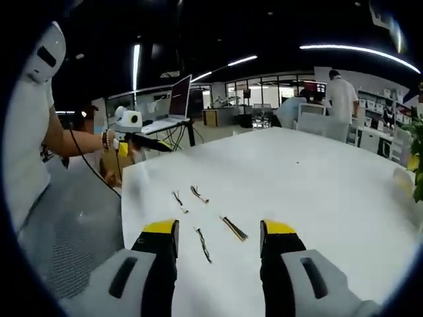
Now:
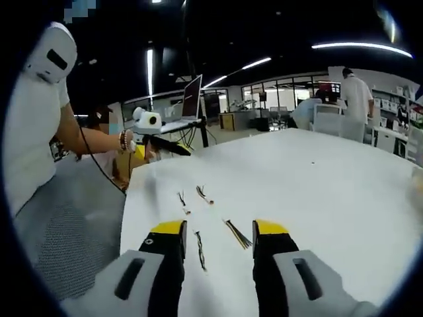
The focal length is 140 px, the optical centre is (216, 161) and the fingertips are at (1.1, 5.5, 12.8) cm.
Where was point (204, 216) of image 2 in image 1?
[202, 215]
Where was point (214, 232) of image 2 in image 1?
[213, 228]
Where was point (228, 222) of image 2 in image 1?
[225, 218]
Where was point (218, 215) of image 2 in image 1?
[215, 213]
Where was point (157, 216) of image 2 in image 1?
[154, 217]
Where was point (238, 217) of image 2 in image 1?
[234, 214]
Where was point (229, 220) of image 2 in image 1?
[225, 217]
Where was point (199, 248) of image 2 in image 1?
[203, 244]
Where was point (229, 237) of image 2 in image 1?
[227, 232]
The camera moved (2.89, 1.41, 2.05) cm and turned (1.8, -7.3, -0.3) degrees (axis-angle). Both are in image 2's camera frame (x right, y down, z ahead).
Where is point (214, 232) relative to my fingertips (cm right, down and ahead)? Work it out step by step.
Same point in image 1: (213, 228)
Lens distortion: small
Without the rotation = (213, 228) rotated by (-1.8, 7.3, 0.3) degrees = (231, 234)
Shift in x = 231 − 214 = 17 px
Pixels from centre = 231 − 216 = 15 px
Depth = (focal length × move right − pixels from centre × move ahead) / shift = (140 × 2.89 − 15 × 2.05) / 17 = (404.6 − 30.75) / 17 = 373.85 / 17 = 22.0 cm
Right of the camera ≈ -0.4 cm
Down from the camera ≈ 12.3 cm
Offset = (right, down, depth) − fingertips = (-0.4, 12.3, 22.0) − (1.1, 5.5, 12.8) = (-1.5, 6.8, 9.2) cm
Between the fingers? no
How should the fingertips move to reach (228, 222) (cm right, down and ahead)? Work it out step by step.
Same point in image 1: (225, 218)
Lens distortion: small
Without the rotation = (225, 218) rotated by (-1.8, 7.3, 0.3) degrees = (243, 224)
Shift in x = 243 − 228 = 15 px
Pixels from centre = 243 − 216 = 27 px
Depth = (focal length × move right − pixels from centre × move ahead) / shift = (140 × 2.89 − 27 × 2.05) / 15 = (404.6 − 55.35) / 15 = 349.25 / 15 = 23.3 cm
Right of the camera ≈ 2.1 cm
Down from the camera ≈ 10.9 cm
Offset = (right, down, depth) − fingertips = (2.1, 10.9, 23.3) − (1.1, 5.5, 12.8) = (1.0, 5.4, 10.5) cm
Between the fingers? no
